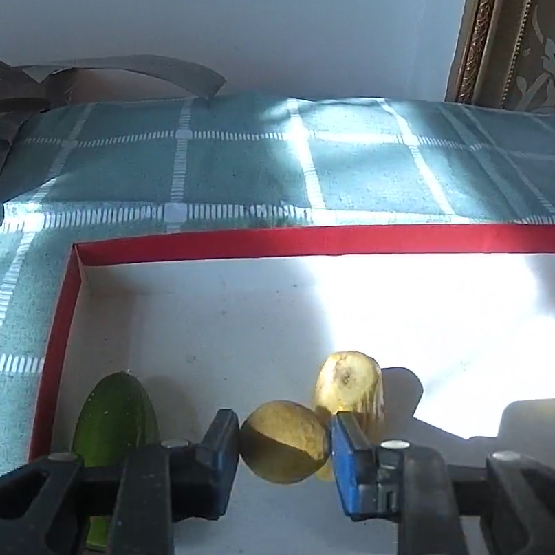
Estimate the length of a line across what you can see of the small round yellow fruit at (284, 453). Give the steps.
True size ≈ 2.5 cm
Edges: (284, 400), (284, 484)
Size in pixels = 484 - 400 = 84 px
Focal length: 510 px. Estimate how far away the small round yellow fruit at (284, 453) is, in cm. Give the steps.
Depth = focal length * true size / size in pixels = 510 * 2.5 / 84 = 15.2 cm
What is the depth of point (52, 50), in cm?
49.2
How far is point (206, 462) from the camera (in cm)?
10.2
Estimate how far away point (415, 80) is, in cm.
56.3
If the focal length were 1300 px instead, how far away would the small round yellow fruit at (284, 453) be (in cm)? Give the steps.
Depth = focal length * true size / size in pixels = 1300 * 2.5 / 84 = 38.7 cm
